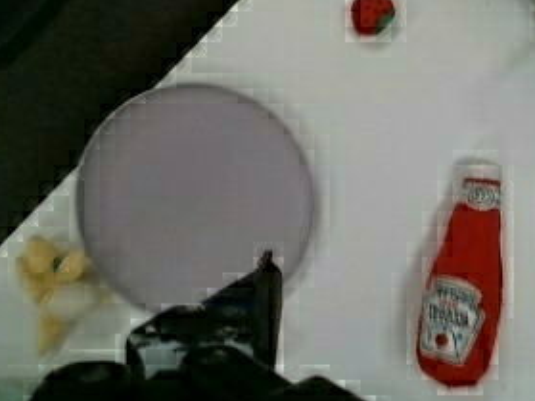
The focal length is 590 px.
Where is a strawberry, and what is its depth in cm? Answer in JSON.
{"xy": [371, 8], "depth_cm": 52.9}
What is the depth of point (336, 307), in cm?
54.8
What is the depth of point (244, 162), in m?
0.534
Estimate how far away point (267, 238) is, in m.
0.537
